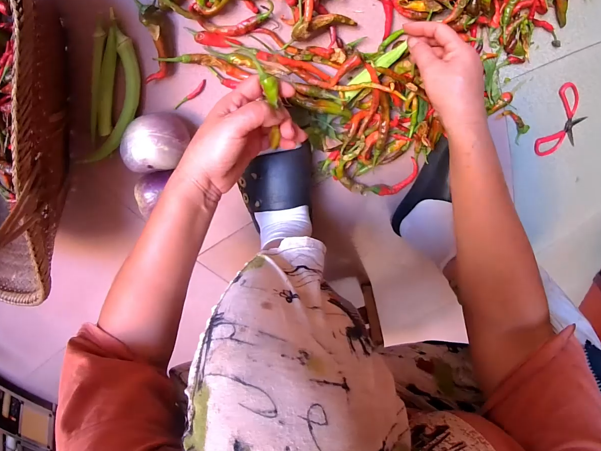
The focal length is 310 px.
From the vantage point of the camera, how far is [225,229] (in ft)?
1.666

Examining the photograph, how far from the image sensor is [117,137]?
13.19 inches

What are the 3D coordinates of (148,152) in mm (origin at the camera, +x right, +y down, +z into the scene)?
(-177, -83, 319)

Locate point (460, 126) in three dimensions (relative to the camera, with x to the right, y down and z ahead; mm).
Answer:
(143, -91, 241)

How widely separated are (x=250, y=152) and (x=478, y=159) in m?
0.222

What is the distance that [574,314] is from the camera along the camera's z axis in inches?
9.80

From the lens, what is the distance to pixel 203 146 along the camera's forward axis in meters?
0.252

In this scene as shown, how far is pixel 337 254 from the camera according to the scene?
69.5 centimetres

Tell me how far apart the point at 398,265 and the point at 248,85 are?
2035mm

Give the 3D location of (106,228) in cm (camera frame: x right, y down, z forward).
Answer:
(-34.1, 0.3, 46.1)

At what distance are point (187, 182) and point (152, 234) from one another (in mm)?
56

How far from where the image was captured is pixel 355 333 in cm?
18.8

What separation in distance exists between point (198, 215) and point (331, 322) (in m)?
0.161

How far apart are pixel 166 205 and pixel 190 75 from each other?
0.586ft

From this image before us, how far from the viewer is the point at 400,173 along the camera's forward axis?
50.6 centimetres

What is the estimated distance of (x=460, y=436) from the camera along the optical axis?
0.153 m

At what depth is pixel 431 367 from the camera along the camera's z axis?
35.1cm
